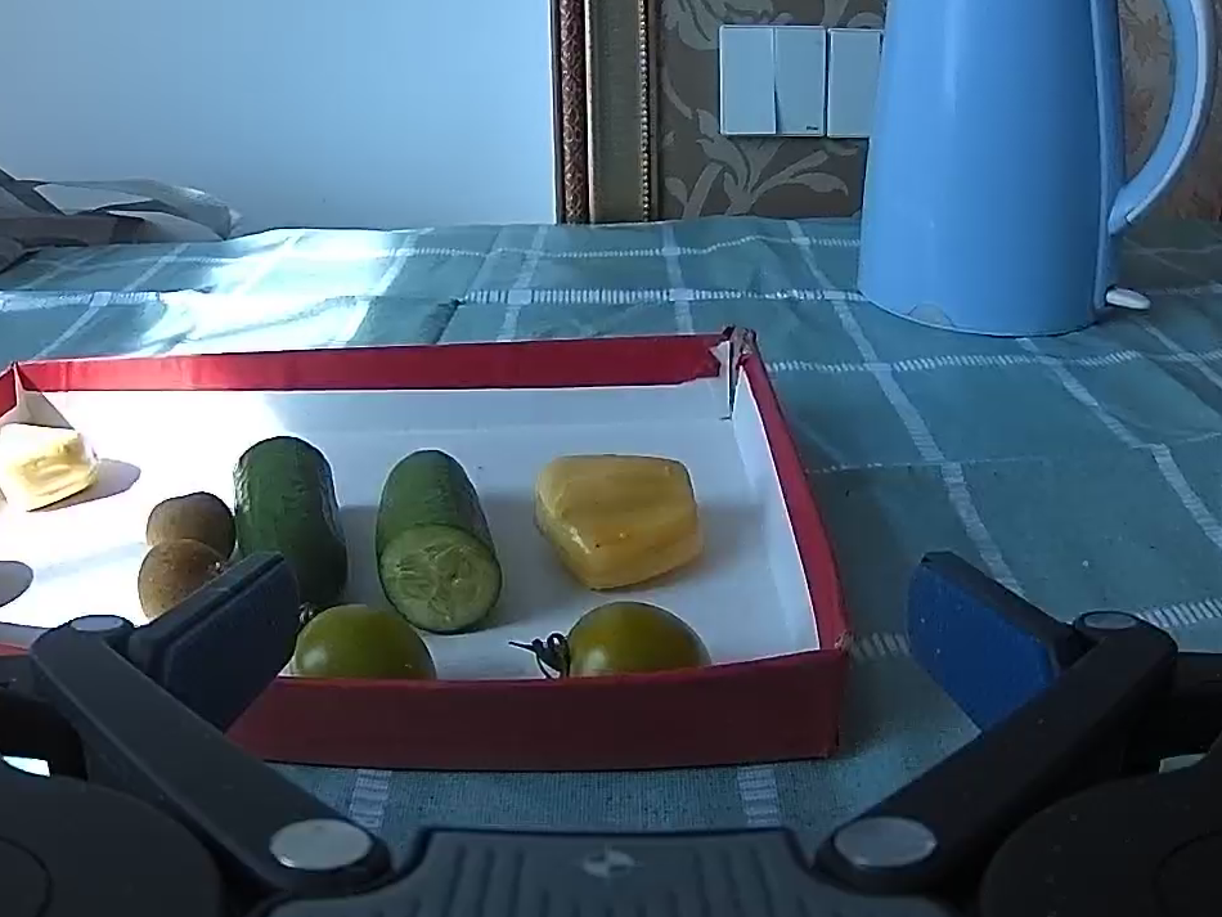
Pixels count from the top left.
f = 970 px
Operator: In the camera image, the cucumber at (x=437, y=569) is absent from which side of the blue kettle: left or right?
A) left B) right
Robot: B) right
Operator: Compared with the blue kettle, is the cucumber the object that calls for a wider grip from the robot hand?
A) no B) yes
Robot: A) no
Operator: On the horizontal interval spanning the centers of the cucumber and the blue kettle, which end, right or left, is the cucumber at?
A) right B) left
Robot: B) left
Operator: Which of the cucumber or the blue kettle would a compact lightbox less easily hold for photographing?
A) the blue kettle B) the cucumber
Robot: A) the blue kettle
